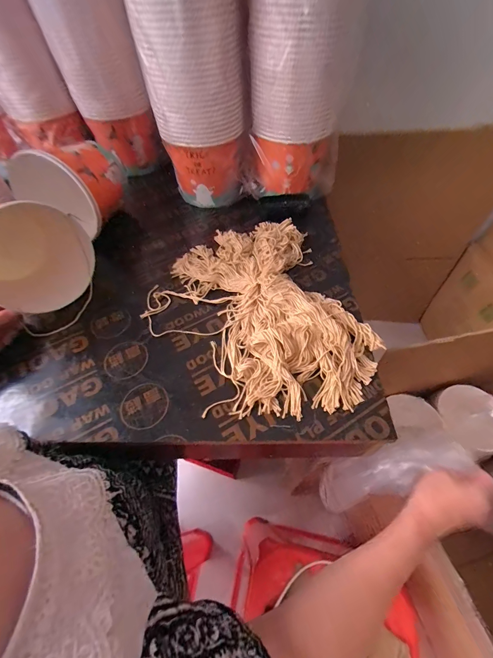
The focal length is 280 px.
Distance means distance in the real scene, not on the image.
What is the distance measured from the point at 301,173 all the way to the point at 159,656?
2.270ft

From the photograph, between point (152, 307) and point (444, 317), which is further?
point (444, 317)

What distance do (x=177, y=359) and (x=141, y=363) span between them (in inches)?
2.10

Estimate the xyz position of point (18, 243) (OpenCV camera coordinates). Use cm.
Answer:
(-37.5, -14.0, 46.5)

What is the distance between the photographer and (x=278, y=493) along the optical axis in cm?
101.1

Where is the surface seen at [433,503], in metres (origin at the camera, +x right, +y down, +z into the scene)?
(0.230, 0.214, 0.347)

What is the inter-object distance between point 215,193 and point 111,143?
0.331 m

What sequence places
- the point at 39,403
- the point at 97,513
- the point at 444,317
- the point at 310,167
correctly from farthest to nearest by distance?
the point at 444,317 > the point at 310,167 > the point at 39,403 > the point at 97,513

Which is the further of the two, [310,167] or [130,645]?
[310,167]

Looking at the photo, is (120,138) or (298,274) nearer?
(298,274)

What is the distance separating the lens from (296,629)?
11.33 inches

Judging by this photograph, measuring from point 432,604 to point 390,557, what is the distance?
18.51 inches

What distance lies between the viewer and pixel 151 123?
684mm

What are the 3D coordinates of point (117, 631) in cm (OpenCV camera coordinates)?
(-8.1, 18.9, 17.6)

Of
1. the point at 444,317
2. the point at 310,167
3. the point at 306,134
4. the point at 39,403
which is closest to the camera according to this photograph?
the point at 39,403

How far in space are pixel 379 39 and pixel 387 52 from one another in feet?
0.204

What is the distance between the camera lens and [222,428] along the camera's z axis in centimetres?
35.5

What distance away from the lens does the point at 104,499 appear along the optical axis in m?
0.270

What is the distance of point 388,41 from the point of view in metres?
0.552

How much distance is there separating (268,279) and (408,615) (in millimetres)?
640

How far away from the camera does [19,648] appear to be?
14.8cm

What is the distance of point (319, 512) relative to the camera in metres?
0.944

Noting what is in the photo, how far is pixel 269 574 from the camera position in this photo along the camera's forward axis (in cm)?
52.1
